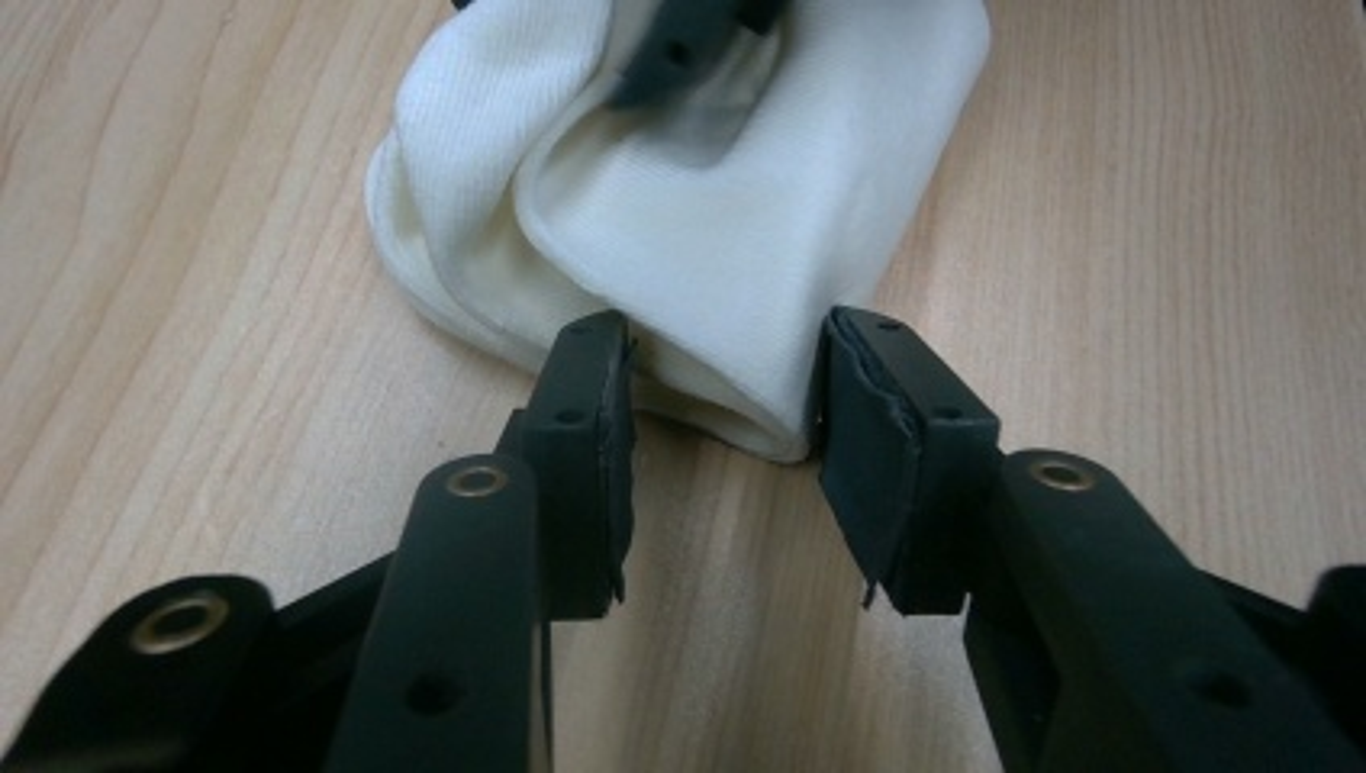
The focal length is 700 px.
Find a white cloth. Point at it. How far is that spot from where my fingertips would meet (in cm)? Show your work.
Where the fingertips would meet: pixel (745, 399), depth ≈ 11.2 cm
White cloth: pixel (703, 214), depth ≈ 8.8 cm
Ahead = object depth − fingertip depth = 8.8 − 11.2 = -2.4 cm
Right of the fingertips ≈ -0.7 cm
Down from the fingertips ≈ -2.4 cm
Straight-line distance = √(ahead² + right² + down²) = √((-2.4)² + (-0.7)² + (-2.4)²) = 3.5 cm
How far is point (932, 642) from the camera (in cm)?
9.8
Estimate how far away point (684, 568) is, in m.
0.103
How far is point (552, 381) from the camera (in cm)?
7.5
